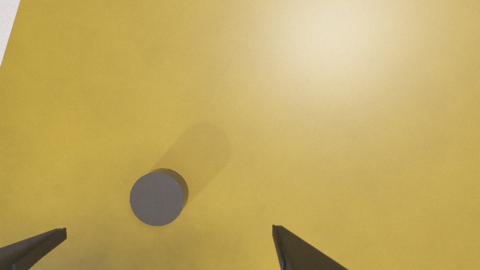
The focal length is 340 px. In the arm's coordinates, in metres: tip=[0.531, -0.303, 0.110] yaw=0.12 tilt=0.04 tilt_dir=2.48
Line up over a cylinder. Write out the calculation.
Cylinder: at (159, 196)
Where the gripper would land: (207, 175)
Error right in the picture ≈ -0.038 m
Error up in the picture ≈ -0.013 m
Picture right, in the arm's axes = (cos(yaw), sin(yaw)) = (cos(0.12), sin(0.12)) = (0.993, 0.120)
Picture up, in the arm's axes = (-sin(yaw), cos(yaw)) = (-0.120, 0.993)
Move = error right × picture right + error up × picture up = -0.038 × (0.993, 0.120) + (-0.013) × (-0.120, 0.993) = (-0.036, -0.017) m
Target = tip + move = (0.531, -0.303) + (-0.036, -0.017) = (0.495, -0.320) m
Length of the move = √((-0.036)² + (-0.017)²) = 0.040 m
Lined up before moving (within 0.02 m)? 0.040 ≥ 0.02, so no
